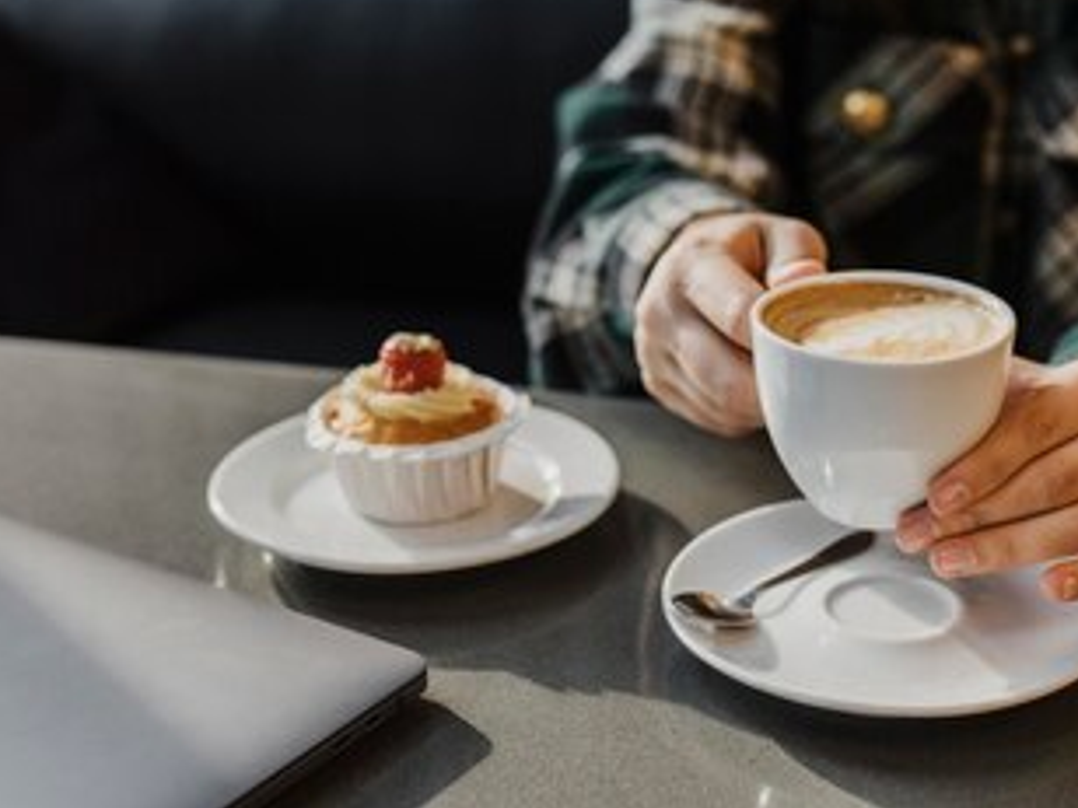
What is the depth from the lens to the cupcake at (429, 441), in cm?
90.1
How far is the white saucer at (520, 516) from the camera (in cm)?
91.4
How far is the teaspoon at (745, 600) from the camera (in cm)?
82.3
